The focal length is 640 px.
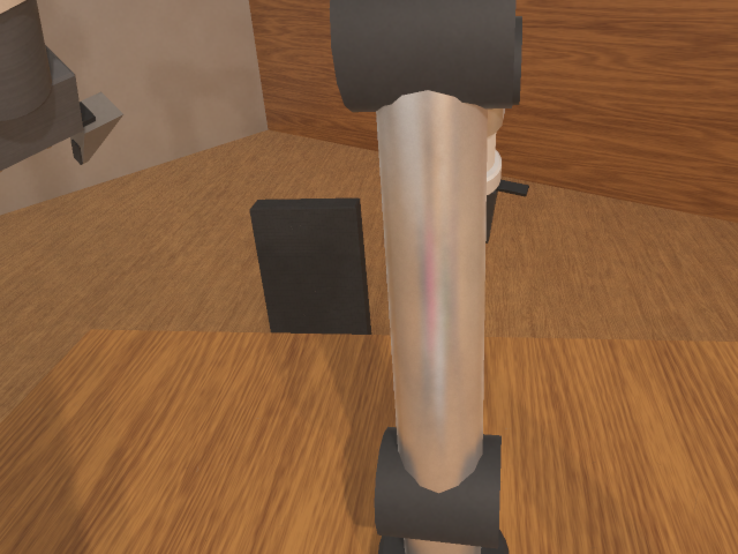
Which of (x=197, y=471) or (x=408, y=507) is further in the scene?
(x=197, y=471)

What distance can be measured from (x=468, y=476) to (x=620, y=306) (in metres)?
1.673

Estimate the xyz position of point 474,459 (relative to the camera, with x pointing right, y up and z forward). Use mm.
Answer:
(68, -117, 408)

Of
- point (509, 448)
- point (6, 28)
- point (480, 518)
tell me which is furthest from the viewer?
point (509, 448)

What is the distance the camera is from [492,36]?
271mm

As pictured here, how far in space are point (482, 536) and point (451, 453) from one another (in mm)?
62

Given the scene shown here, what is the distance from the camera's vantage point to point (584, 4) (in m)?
2.444

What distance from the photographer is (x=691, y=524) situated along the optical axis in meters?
0.520

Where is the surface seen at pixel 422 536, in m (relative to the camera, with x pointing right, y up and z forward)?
(0.036, -0.172, 0.423)

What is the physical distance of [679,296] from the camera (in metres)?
1.957

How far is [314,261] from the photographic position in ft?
5.312

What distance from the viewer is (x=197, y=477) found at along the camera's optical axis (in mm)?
608

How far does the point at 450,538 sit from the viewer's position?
41.9 cm

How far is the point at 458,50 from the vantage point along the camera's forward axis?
277mm

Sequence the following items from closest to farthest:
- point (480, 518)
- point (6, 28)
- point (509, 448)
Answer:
1. point (6, 28)
2. point (480, 518)
3. point (509, 448)

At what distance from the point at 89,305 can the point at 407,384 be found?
6.740 ft

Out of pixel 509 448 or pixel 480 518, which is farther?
pixel 509 448

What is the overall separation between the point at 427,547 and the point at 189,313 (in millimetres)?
1764

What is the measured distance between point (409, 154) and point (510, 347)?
19.25 inches

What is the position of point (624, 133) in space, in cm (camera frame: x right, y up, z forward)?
(101.8, 57.2, 253.5)

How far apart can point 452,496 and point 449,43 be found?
0.910 feet

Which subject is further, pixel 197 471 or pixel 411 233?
pixel 197 471

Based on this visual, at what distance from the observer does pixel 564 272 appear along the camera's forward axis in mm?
2139
